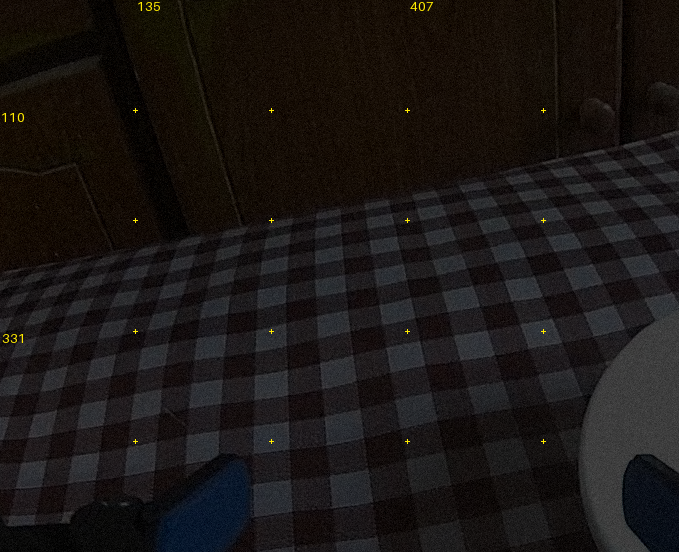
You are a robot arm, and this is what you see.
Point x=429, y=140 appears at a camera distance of 19.7 in.
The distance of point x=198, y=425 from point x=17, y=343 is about 6.0 in.
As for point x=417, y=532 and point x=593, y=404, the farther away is point x=417, y=532.
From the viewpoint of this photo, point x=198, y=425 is 11.1 in away.
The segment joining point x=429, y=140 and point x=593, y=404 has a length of 13.4 in.
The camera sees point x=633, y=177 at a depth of 15.0 in.
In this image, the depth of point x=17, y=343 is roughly 14.0 in.
